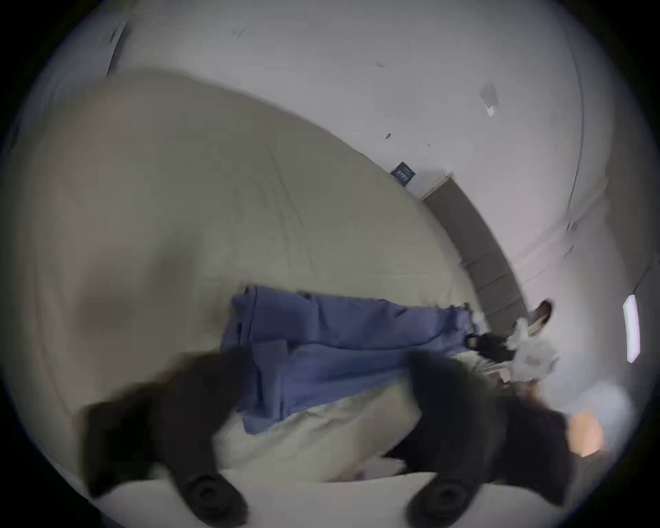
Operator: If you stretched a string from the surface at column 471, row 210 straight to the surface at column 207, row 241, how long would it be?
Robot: approximately 138.8 centimetres
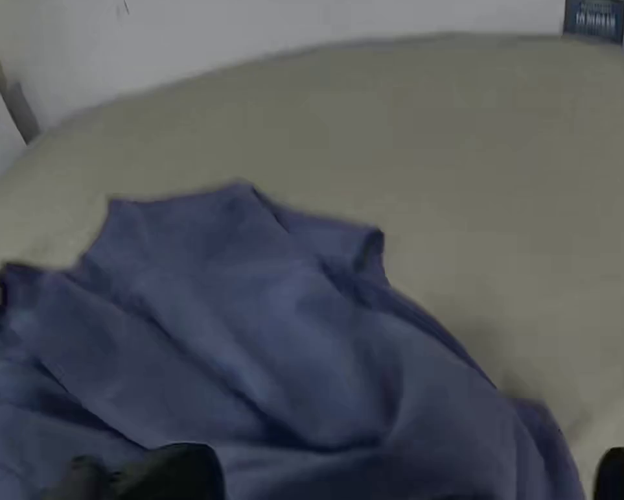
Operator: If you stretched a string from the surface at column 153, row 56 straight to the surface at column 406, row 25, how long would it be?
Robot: approximately 73.7 centimetres
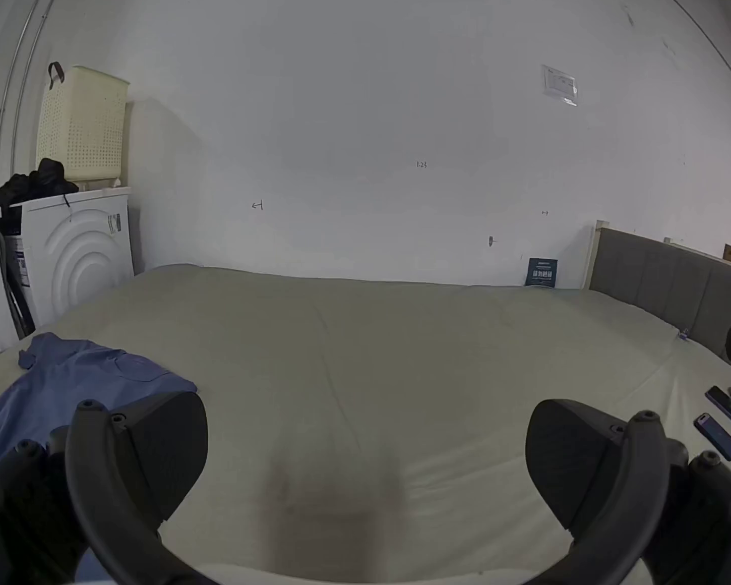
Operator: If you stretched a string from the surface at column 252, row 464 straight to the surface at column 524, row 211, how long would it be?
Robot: approximately 128.6 centimetres
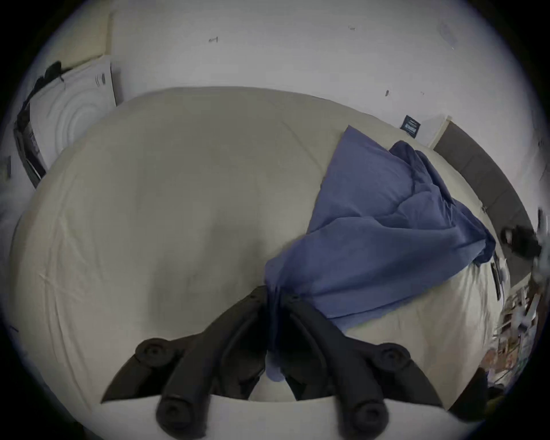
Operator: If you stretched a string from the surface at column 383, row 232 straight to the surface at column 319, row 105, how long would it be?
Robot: approximately 54.9 centimetres
